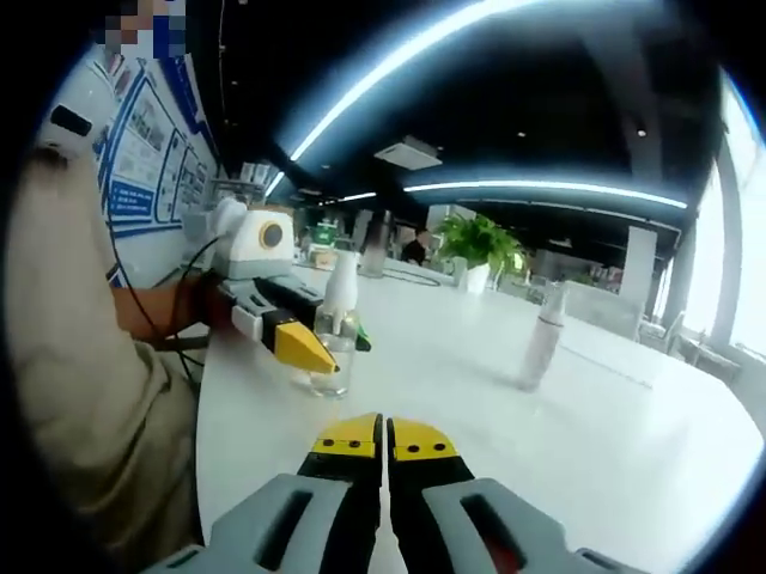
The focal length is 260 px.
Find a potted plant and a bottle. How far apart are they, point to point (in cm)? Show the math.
Potted plant: at (487, 248), depth ≈ 90.0 cm
Bottle: at (336, 323), depth ≈ 17.5 cm
Gap in the image plane ≈ 44.0 cm
Depth gap = 90.0 − 17.5 = 72.5 cm
Straight-line distance = √(gap in the image plane² + depth gap²) = √(44.0² + 72.5²) = 84.8 cm
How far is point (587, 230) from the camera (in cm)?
422.3
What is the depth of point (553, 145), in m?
2.372
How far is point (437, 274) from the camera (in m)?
1.505
